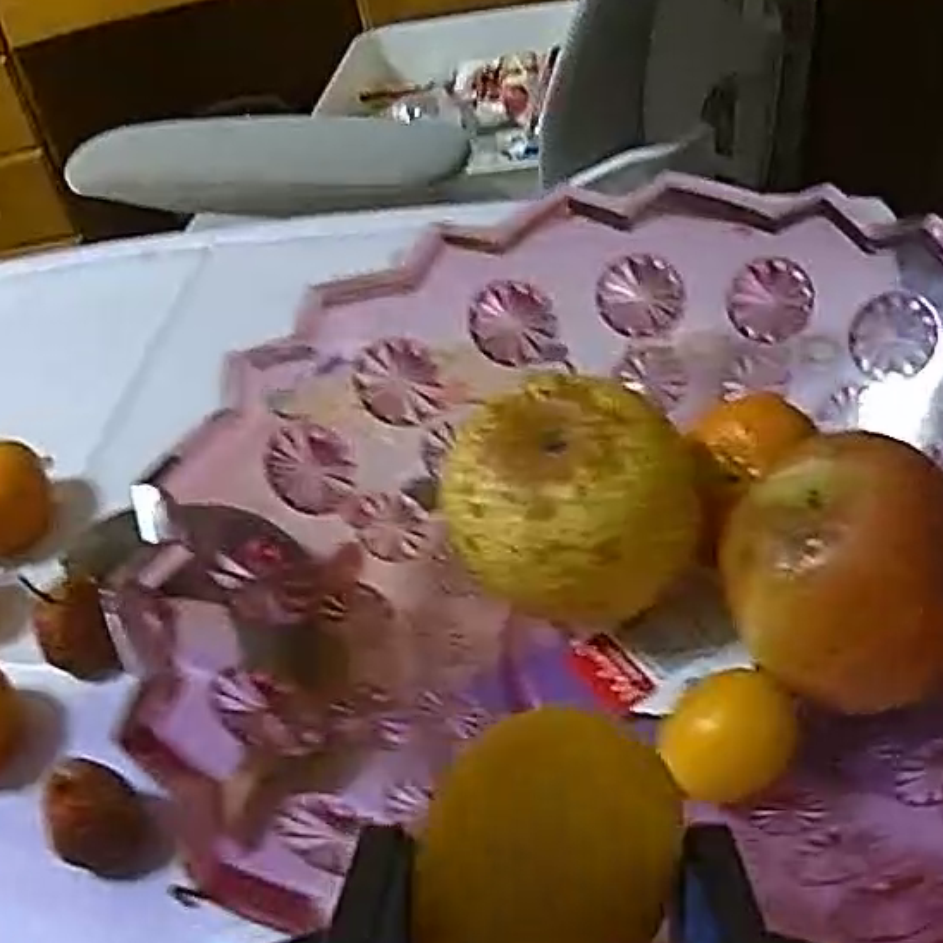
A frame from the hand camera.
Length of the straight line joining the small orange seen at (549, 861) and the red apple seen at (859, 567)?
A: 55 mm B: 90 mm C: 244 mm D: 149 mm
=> D
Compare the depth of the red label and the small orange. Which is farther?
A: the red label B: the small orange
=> A
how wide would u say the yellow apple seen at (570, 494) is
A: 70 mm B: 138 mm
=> A
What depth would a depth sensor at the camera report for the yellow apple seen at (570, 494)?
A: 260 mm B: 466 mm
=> A
